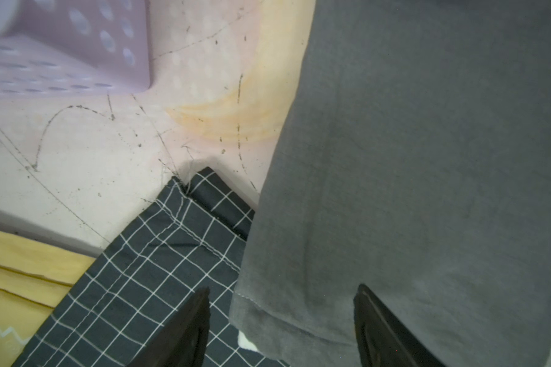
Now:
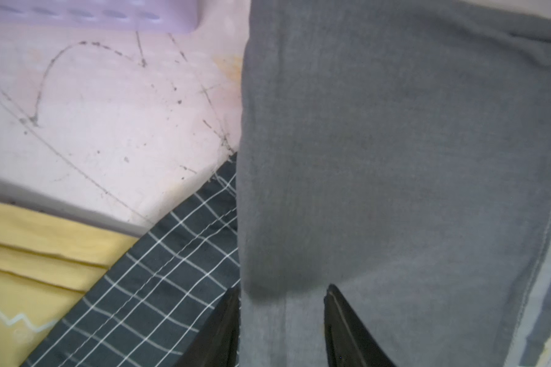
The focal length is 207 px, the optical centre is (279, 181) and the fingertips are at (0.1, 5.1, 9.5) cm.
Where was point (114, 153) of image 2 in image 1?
[90, 189]
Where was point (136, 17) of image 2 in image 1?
[96, 87]
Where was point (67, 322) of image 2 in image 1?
[38, 336]
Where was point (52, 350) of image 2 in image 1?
[27, 362]
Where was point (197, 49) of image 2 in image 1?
[152, 103]
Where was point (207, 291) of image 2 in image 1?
[155, 308]
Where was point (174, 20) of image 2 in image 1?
[127, 85]
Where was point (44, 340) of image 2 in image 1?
[22, 353]
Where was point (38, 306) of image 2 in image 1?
[23, 321]
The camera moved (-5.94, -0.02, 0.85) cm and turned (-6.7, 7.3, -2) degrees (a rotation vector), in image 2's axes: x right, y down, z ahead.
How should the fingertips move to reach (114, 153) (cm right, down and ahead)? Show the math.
Same point in image 1: (90, 189)
Lens distortion: small
Without the rotation = (90, 189) rotated by (6.7, -7.3, 2) degrees = (34, 156)
Parallax in x = 34 − 114 = -80 px
Pixels from centre = 34 − 279 = -245 px
Depth = (focal length × move right − pixels from centre × move ahead) / parallax = (207 × (-5.94) − (-245) × 0.85) / (-80) = (-1229.58 − (-208.25)) / (-80) = -1021.33 / (-80) = 12.8 cm
Right of the camera = (x − centre x) × depth / focal length = (114 − 279) × 12.8 / 207 = -10.2 cm
Down from the camera = (y − centre y) × depth / focal length = (153 − 181) × 12.8 / 207 = -1.7 cm
From the fingertips = (right, down, depth) − fingertips = (-10.2, -1.7, 12.8) − (0.1, 5.1, 9.5) = (-10.3, -6.8, 3.3) cm
Between the fingers? no
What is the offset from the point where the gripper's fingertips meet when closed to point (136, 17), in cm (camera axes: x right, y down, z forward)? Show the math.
Same point in image 1: (96, 87)
Lens distortion: small
Without the rotation = (96, 87) rotated by (6.7, -7.3, 2) degrees = (31, 31)
Parallax in x = 31 − 136 = -105 px
Pixels from centre = 31 − 279 = -248 px
Depth = (focal length × move right − pixels from centre × move ahead) / parallax = (207 × (-5.94) − (-248) × 0.85) / (-105) = (-1229.58 − (-210.8)) / (-105) = -1018.78 / (-105) = 9.7 cm
Right of the camera ≈ -6.7 cm
Down from the camera ≈ -7.2 cm
From the fingertips = (right, down, depth) − fingertips = (-6.7, -7.2, 9.7) − (0.1, 5.1, 9.5) = (-6.8, -12.3, 0.2) cm
Between the fingers? no
